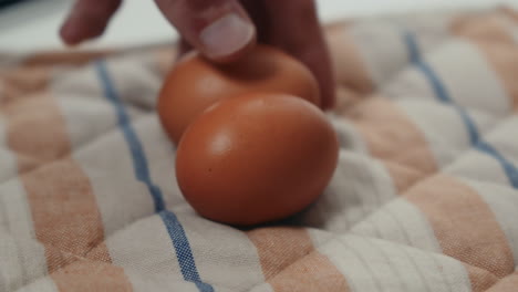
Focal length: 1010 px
Is the brown egg at (256, 158) in excess of 0.1 metres from the lens?
Options: No | Yes
Yes

Is the second brown egg at (229, 83) in excess of 0.8 metres from the lens?
Options: Yes | No
No

Is pixel (257, 68) in excess of 0.2 metres from the lens?
Options: No | Yes
Yes

Is pixel (155, 170) in excess of 0.28 metres from the lens?
Options: No | Yes
Yes

Is pixel (71, 184) in excess of 0.2 metres from the lens?
Options: No | Yes
Yes

Is pixel (321, 71) in excess of 0.9 metres from the lens?
Options: Yes | No
No

